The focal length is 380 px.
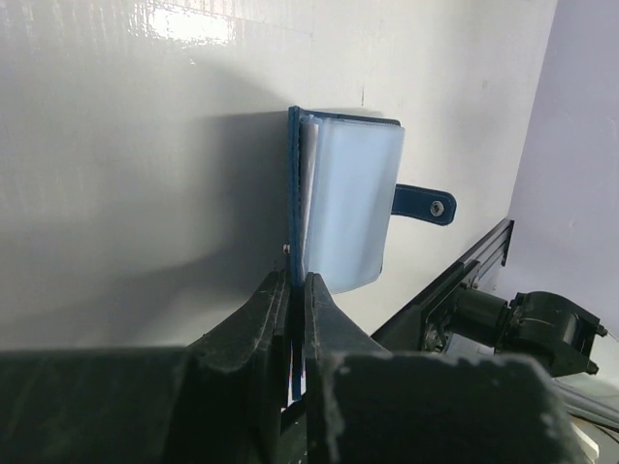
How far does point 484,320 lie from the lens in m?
0.446

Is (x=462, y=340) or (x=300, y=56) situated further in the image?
(x=462, y=340)

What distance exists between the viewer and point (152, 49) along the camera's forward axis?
12.0 cm

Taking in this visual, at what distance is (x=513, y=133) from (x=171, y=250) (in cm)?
55.0

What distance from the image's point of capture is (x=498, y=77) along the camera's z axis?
0.419 meters

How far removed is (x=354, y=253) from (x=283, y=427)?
126mm

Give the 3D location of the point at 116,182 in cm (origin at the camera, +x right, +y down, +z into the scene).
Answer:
(-6.2, -1.6, 12.2)

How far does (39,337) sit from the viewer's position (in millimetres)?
115

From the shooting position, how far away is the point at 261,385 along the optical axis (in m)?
0.067

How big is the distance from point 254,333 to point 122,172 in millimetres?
74

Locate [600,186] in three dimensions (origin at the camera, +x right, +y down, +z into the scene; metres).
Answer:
(0.470, -0.073, 0.603)

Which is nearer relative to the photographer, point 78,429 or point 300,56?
point 78,429

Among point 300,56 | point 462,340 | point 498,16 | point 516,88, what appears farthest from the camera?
point 462,340

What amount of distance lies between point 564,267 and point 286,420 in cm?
63.7

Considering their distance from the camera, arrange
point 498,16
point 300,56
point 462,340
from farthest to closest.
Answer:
point 462,340, point 498,16, point 300,56

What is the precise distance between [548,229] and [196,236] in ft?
2.304

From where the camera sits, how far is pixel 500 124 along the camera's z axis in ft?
1.553

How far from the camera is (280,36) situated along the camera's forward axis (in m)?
0.160

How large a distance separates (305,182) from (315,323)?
0.206ft

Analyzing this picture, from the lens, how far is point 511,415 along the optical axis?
0.099 feet

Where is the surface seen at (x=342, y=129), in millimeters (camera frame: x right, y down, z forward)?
(17, -51, 190)

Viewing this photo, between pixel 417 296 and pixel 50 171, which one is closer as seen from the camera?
pixel 50 171

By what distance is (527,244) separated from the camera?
70.0 centimetres
